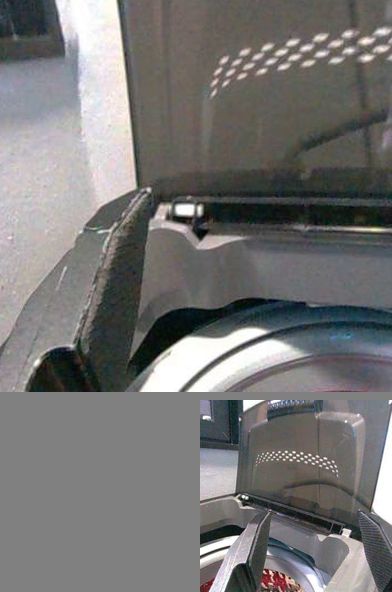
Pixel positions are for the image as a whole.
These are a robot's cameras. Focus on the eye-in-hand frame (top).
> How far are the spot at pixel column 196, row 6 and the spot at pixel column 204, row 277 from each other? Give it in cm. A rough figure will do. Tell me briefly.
Just about 24 centimeters.
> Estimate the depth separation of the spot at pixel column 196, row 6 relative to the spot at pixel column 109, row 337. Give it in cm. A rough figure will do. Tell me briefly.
Estimated 29 centimeters.
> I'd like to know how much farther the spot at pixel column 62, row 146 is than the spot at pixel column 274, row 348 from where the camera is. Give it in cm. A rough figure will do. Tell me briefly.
12 centimeters, approximately.
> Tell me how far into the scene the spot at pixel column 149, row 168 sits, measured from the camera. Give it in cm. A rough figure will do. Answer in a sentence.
Its depth is about 43 centimeters.
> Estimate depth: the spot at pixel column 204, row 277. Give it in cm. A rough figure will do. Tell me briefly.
Approximately 41 centimeters.
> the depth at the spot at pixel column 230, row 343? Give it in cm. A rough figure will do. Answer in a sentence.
The camera is 45 centimeters from the spot at pixel column 230, row 343.
